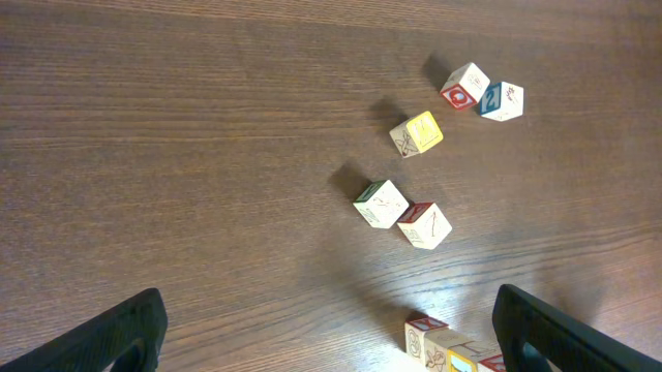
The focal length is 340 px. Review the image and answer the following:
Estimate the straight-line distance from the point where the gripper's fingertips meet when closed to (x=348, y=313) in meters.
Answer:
0.216

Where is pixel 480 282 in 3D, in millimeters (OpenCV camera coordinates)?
(155, 100, 349)

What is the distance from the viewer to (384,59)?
33.0 centimetres

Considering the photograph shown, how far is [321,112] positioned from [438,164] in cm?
13.2

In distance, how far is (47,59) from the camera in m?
0.233

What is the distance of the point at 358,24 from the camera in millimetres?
323

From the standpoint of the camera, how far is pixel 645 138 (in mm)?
472

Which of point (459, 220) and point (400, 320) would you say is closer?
point (400, 320)

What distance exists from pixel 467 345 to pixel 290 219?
172 millimetres

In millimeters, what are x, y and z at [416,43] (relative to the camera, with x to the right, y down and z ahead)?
(87, -148, 345)

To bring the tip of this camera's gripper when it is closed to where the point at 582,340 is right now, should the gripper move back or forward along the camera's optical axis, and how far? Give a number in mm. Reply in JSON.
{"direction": "back", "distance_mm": 28}

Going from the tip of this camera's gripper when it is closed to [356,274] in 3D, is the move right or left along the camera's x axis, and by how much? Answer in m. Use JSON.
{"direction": "right", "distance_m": 0.023}

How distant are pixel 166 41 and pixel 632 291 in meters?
0.606

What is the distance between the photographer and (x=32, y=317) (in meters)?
0.219

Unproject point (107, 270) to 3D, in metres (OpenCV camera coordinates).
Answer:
(-0.159, 0.059, 0.236)

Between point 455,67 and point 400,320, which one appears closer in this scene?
point 400,320

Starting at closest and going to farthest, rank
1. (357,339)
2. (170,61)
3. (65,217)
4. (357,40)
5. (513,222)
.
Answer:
(65,217) < (170,61) < (357,339) < (357,40) < (513,222)

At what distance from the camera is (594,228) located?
41.9 centimetres

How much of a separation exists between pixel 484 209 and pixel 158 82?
0.331 m

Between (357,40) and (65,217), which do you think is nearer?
(65,217)

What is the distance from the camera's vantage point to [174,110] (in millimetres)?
260

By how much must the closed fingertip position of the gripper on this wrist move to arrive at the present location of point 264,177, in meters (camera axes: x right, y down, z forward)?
(-0.055, -0.042, 0.185)

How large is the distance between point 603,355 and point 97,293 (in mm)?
277

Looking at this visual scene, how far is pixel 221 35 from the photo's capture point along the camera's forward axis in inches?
10.90

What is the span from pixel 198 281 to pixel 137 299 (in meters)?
0.186

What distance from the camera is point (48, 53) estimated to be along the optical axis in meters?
0.234

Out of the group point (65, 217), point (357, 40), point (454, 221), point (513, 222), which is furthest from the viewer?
point (513, 222)
